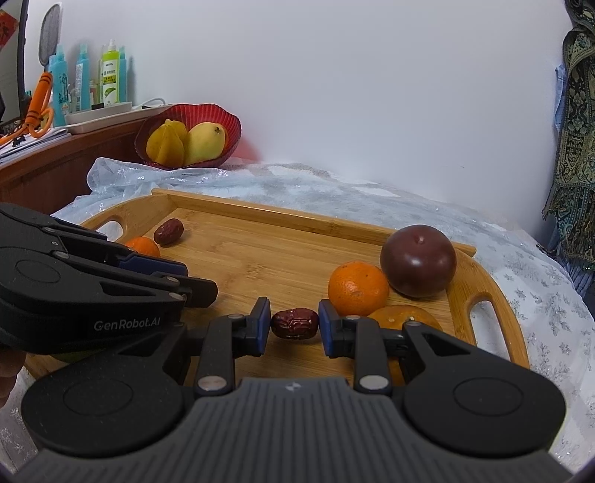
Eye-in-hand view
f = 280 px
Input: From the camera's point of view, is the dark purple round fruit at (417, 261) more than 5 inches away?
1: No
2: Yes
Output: 2
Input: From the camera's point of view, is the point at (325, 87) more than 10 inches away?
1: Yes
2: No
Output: 1
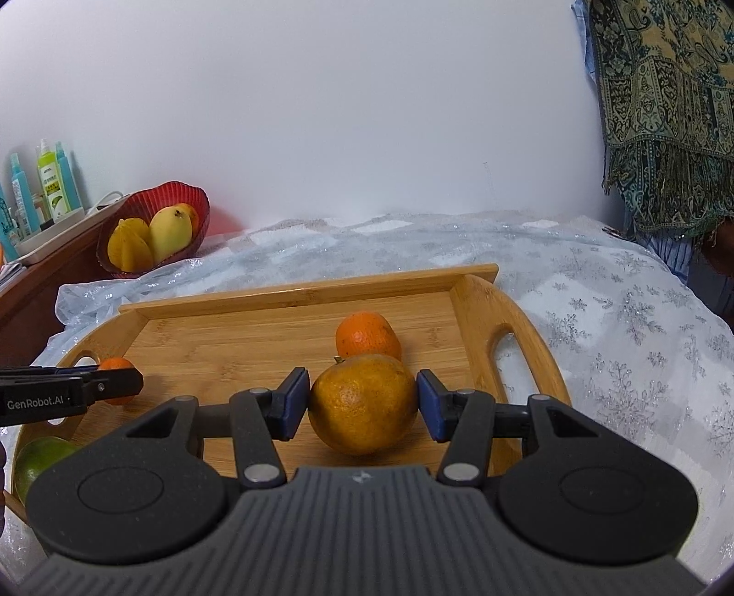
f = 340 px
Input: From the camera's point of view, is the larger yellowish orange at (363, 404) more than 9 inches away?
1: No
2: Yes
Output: 1
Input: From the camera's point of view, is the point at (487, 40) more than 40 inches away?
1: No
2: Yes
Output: 1
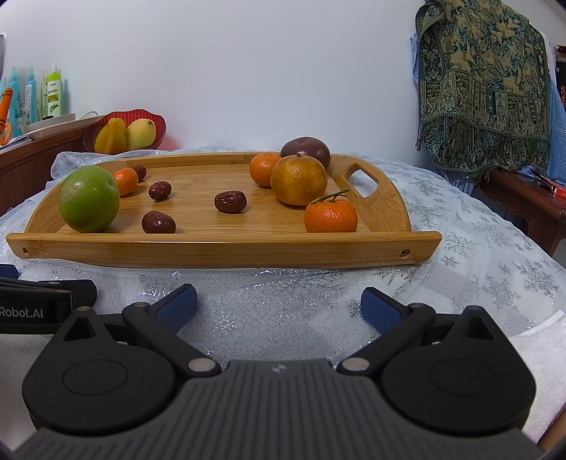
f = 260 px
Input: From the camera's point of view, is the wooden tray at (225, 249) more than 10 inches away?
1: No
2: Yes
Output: 1
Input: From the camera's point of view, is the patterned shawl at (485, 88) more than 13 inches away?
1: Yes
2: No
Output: 1
